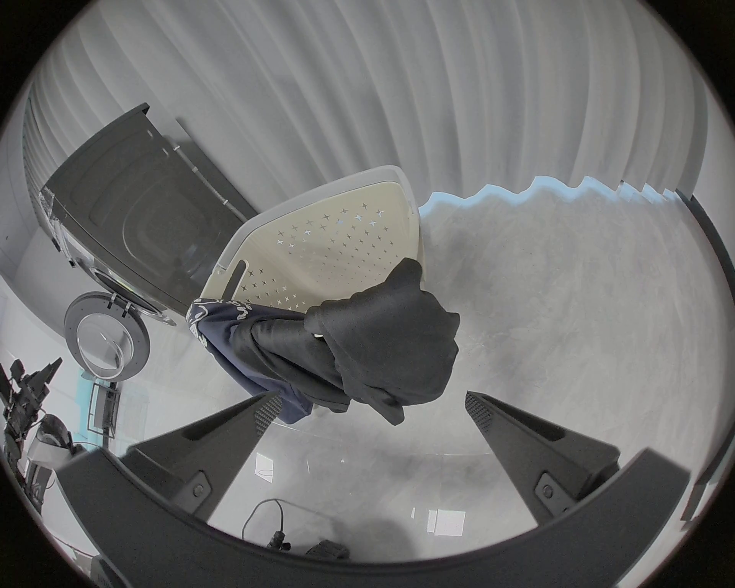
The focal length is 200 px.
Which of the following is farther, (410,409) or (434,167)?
(434,167)

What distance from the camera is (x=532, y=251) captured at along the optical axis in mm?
465

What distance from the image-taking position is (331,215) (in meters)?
0.35

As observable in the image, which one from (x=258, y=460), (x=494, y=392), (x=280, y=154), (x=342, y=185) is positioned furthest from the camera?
(x=280, y=154)

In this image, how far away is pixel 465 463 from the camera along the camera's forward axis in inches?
11.60

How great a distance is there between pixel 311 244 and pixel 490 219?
579 millimetres

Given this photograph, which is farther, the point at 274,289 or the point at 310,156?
the point at 310,156

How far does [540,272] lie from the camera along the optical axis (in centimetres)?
42.9

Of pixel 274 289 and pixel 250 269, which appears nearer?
pixel 250 269

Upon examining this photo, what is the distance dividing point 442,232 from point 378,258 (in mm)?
319

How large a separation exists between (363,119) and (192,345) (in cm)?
132.5

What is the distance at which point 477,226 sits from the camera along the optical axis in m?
0.59

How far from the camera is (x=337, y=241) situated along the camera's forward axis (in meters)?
0.41

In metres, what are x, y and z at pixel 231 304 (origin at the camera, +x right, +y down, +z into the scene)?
(-0.235, 0.019, 0.304)

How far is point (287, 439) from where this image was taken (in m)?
0.45

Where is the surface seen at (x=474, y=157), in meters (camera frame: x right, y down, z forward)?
(0.334, -0.429, 0.500)

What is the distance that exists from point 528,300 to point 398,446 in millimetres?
458

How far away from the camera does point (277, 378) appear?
26.5 centimetres

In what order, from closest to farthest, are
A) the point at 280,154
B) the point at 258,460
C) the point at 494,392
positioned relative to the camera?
the point at 494,392 < the point at 258,460 < the point at 280,154

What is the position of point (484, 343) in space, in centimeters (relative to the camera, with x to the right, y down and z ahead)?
(26.6, 11.4, 40.7)

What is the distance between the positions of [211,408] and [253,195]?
88.8 cm

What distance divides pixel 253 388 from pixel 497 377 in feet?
1.60

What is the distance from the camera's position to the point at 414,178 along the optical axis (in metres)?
0.59
